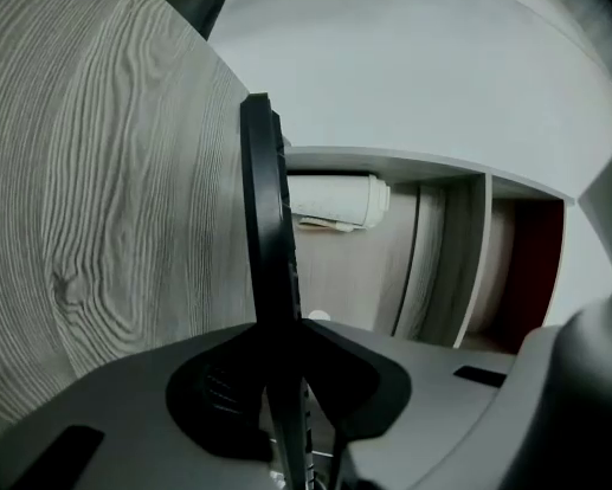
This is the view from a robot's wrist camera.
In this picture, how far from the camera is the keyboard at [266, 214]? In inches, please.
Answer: 3.4 inches
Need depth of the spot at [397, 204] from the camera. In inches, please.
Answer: 13.3 inches
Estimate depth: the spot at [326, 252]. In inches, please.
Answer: 14.7 inches
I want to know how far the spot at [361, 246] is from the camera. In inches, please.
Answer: 14.2 inches
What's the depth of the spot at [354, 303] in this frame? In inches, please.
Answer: 14.6 inches
